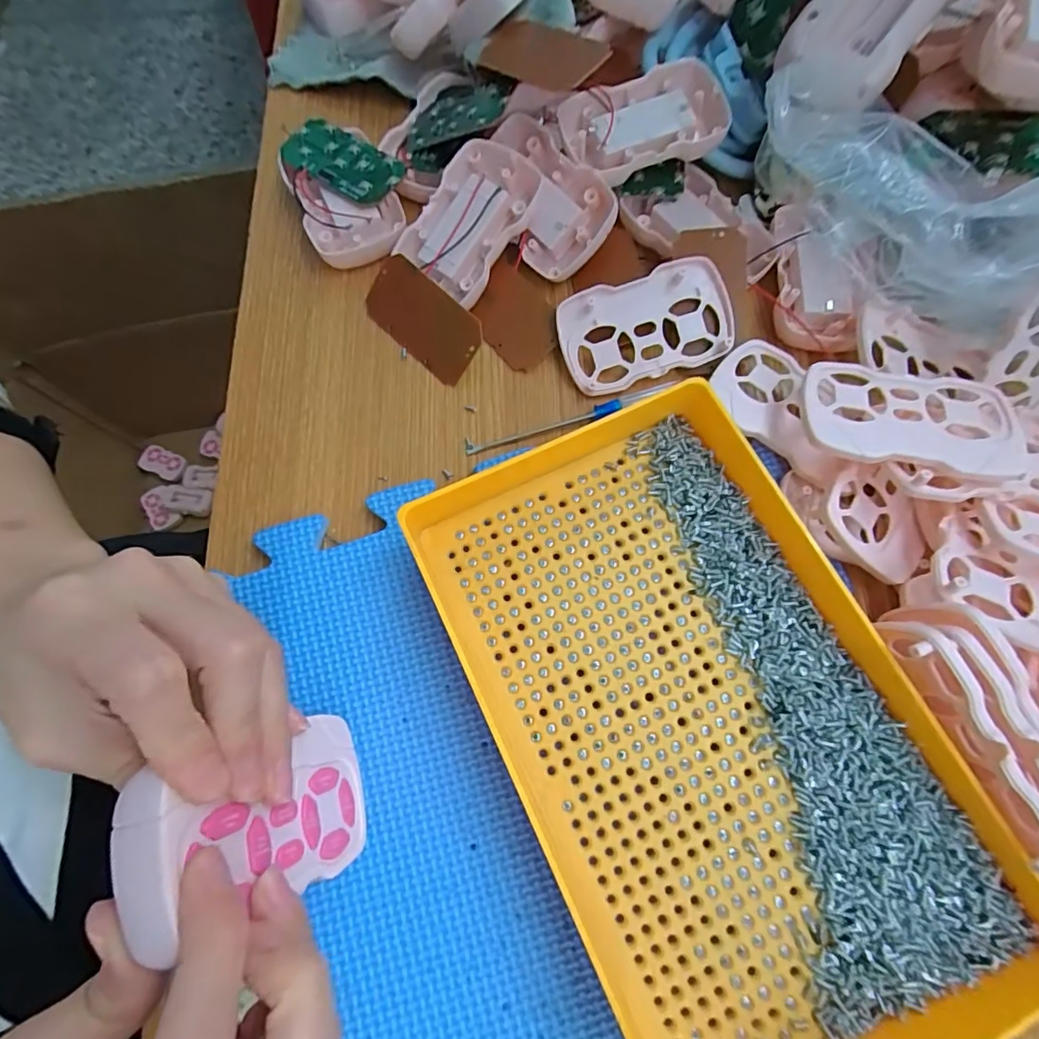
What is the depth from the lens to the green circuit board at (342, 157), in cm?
30.0
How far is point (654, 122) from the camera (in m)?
0.281
